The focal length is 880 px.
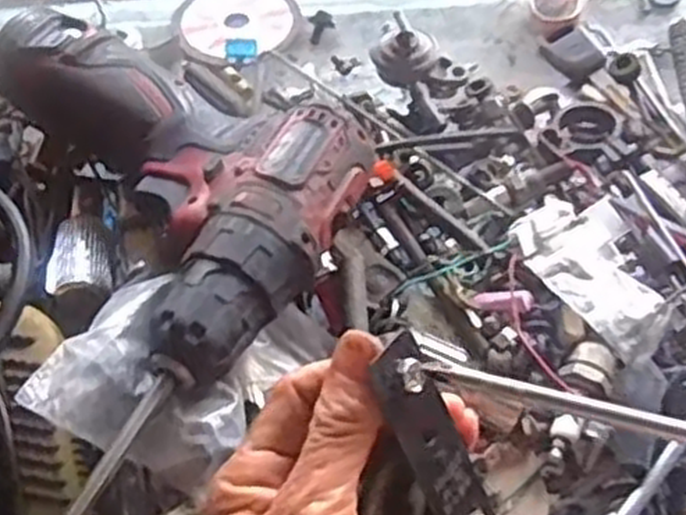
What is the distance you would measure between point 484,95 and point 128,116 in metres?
0.194

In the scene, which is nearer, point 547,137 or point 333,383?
point 333,383

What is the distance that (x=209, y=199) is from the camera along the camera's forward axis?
37.5cm

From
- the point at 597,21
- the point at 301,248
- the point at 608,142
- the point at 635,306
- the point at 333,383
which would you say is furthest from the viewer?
the point at 597,21

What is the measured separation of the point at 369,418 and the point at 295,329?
13.1cm

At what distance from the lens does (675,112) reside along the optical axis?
1.572ft

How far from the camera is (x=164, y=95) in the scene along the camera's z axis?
16.07 inches

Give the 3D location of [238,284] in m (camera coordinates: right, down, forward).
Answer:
(-0.042, 0.011, 0.348)

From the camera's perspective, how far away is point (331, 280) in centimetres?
41.1

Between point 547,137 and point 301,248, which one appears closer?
point 301,248

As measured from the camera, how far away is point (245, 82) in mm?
486

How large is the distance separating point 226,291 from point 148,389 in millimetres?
49

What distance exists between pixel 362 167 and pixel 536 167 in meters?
0.112

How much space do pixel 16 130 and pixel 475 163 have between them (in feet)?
0.799

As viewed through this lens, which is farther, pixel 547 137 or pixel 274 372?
pixel 547 137

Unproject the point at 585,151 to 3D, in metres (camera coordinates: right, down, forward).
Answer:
(0.122, -0.054, 0.455)

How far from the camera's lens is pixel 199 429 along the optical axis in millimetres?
342

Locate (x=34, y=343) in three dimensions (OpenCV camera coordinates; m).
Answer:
(-0.133, 0.037, 0.369)

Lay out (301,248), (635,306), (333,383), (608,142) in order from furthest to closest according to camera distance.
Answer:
(608,142) > (635,306) > (301,248) > (333,383)

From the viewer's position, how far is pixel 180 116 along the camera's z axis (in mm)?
404

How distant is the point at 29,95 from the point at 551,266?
27.2cm

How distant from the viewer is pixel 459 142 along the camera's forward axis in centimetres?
47.3

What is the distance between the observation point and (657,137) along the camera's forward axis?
0.466 m
